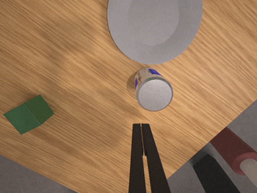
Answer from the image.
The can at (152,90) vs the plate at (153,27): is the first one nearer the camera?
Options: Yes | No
Yes
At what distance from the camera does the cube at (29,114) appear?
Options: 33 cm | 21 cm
33 cm
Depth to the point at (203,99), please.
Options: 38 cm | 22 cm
38 cm
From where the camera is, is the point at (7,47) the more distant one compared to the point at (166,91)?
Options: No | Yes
Yes
